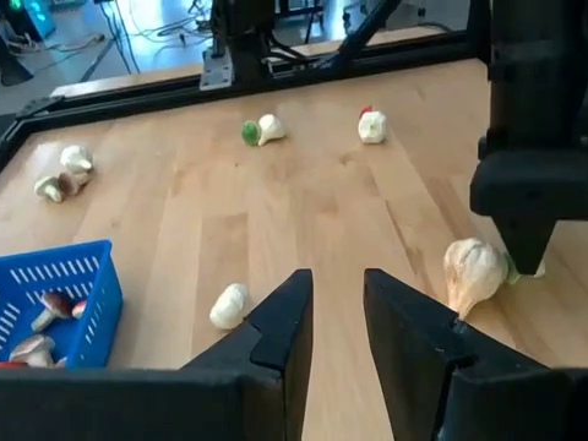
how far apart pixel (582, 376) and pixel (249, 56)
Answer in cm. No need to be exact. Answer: 63
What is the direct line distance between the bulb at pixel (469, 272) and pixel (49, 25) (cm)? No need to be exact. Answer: 519
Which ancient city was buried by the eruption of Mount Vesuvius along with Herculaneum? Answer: Pompeii was buried by the eruption in AD 79.
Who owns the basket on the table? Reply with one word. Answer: Unknown
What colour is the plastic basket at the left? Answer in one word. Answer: Blue
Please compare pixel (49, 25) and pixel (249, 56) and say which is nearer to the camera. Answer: pixel (249, 56)
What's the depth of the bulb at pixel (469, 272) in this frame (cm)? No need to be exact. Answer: 28
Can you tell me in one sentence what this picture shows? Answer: A black two-fingered gripper reaches over a wooden table with garlic-like bulbs, mushroom-like items and a slotted blue basket on it, with black robot equipment around.
